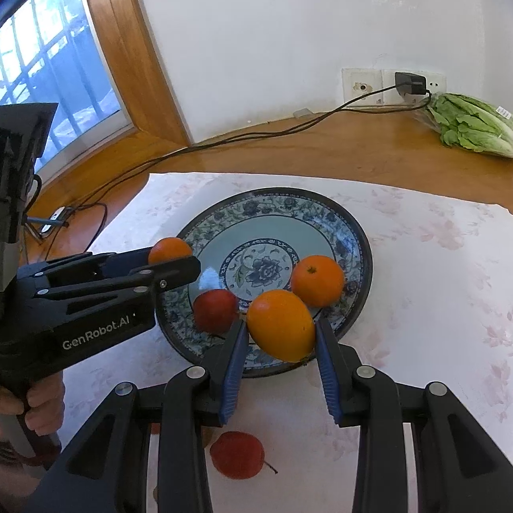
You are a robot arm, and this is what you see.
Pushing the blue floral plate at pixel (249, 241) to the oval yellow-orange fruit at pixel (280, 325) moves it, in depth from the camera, closer
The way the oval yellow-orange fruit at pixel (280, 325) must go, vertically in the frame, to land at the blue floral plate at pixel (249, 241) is up.
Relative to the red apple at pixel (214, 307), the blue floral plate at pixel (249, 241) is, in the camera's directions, 1.4 cm right, 4.8 cm up and 6.7 cm forward.
